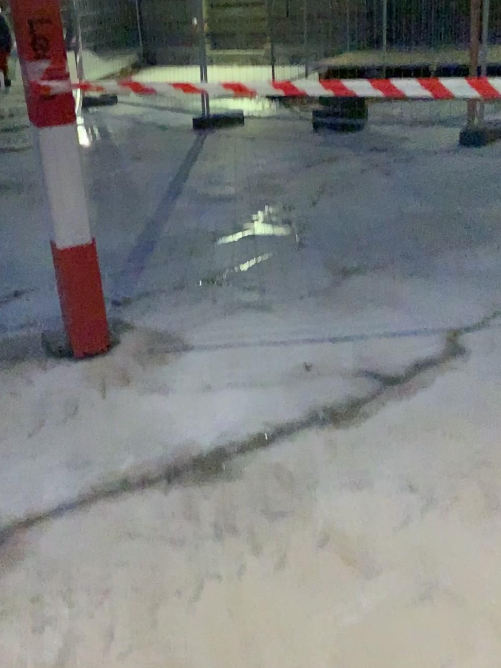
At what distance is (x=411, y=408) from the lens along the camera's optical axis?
3093mm

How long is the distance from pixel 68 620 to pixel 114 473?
0.66 meters

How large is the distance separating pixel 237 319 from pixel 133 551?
1761 millimetres

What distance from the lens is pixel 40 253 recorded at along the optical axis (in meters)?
4.93

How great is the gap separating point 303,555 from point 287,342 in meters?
1.49

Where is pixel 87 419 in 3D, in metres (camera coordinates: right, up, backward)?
(-0.61, -0.32, -3.08)

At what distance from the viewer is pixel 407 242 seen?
4992mm

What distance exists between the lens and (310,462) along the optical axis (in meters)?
2.77

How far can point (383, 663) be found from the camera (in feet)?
6.43

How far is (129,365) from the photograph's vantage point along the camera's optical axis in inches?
139

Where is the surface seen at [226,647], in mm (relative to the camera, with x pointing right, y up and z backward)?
(-59, -747, -2014)

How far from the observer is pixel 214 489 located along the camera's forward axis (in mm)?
2645

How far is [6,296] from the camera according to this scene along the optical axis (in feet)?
14.2

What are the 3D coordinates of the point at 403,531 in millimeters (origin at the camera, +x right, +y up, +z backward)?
(439, -565, -2409)

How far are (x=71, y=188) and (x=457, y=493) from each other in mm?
1920

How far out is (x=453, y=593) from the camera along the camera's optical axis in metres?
2.17
